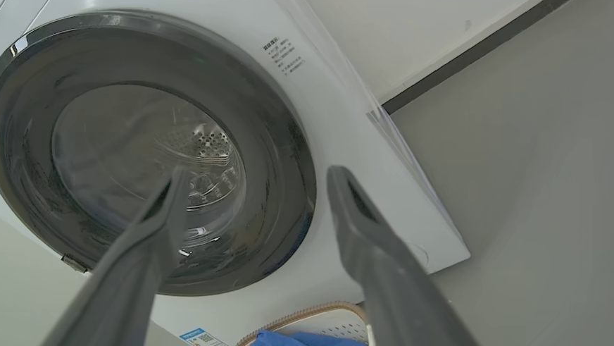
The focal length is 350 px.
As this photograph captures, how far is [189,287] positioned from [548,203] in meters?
0.638

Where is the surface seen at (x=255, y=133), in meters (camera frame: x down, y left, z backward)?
(-0.050, 0.065, -0.431)

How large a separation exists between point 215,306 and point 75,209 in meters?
0.328

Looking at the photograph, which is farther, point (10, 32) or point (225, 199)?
point (225, 199)

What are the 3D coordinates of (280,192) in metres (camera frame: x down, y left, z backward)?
(0.025, 0.038, -0.483)

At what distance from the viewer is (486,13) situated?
977mm

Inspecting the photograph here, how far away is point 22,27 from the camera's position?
0.368m

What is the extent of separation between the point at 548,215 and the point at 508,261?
10.4 cm

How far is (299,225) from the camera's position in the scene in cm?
50.9

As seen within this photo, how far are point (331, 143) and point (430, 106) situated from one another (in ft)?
2.173

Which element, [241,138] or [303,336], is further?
[303,336]

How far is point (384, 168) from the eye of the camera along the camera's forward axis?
516 millimetres

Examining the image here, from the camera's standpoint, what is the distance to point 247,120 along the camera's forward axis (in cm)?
41.8

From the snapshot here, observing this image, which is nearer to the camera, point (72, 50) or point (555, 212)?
point (72, 50)

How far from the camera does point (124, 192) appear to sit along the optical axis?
1.890 feet

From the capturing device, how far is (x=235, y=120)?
42.3cm

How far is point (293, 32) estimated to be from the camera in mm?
395

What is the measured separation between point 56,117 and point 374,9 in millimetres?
821

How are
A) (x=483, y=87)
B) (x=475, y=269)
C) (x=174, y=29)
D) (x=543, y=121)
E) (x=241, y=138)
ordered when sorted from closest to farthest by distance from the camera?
(x=174, y=29) → (x=241, y=138) → (x=475, y=269) → (x=543, y=121) → (x=483, y=87)

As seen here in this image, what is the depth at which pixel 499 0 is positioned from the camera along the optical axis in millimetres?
959

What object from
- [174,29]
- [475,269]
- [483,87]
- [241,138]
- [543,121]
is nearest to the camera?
[174,29]

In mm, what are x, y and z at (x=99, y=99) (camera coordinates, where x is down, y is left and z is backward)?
(-103, 287, -444)

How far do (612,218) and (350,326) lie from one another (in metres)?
0.429
